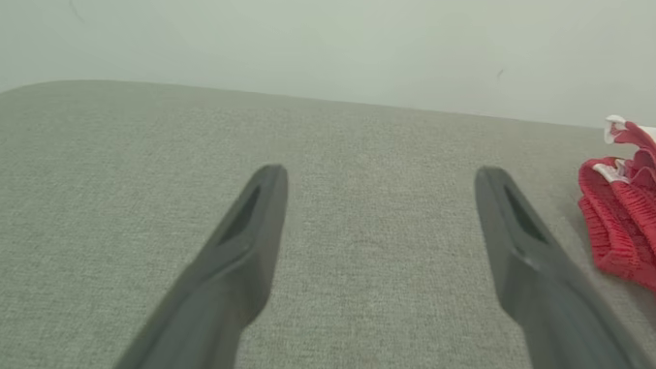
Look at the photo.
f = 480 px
<question>How far back from the lens is the spot at (373, 71)?</question>
<answer>Approx. 64.1 centimeters</answer>
<question>Which is at less depth: the spot at (570, 347) or the spot at (192, 169)?</question>
<answer>The spot at (570, 347)</answer>
<question>What's the camera's distance to the spot at (340, 152)?</question>
<answer>Approx. 37.3 centimeters</answer>
<question>From where this photo was taken, how far away is the spot at (361, 174)?</question>
<answer>Approx. 34.6 centimeters</answer>
<question>Checking: how far is the spot at (17, 6) from the spot at (361, 174)?</question>
<answer>Approx. 54.4 centimeters</answer>
<question>I want to know how far the spot at (17, 6) is from the camera.</question>
<answer>Approx. 60.4 centimeters</answer>
<question>Estimate the camera's range to the spot at (71, 28).</question>
<answer>Approx. 61.9 centimeters</answer>
